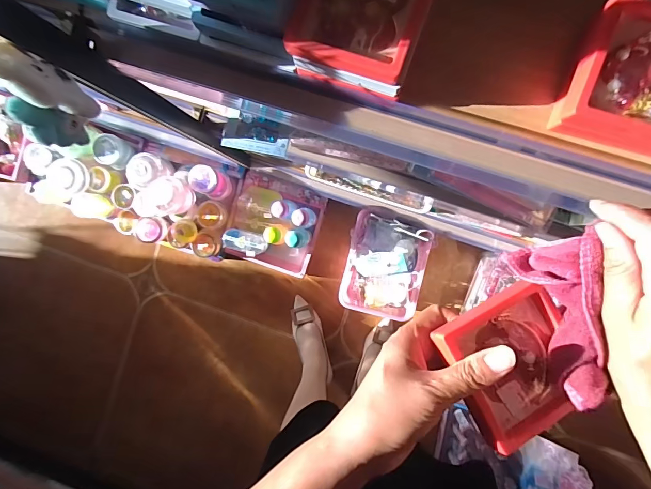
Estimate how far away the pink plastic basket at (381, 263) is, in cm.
99.3
